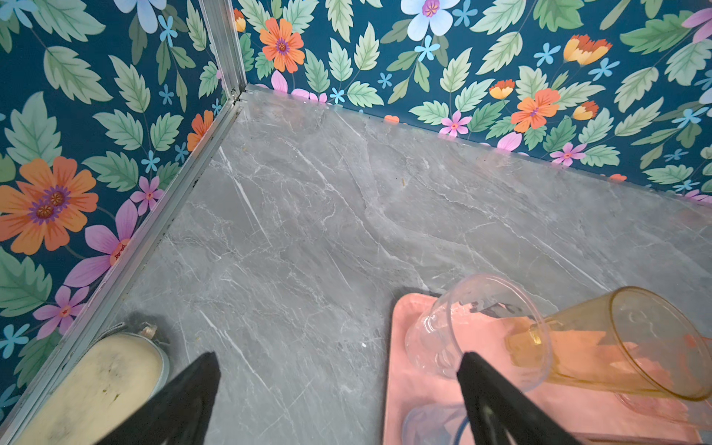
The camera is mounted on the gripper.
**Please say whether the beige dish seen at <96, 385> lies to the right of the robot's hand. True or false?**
false

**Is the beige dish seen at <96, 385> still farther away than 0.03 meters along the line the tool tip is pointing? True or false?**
true

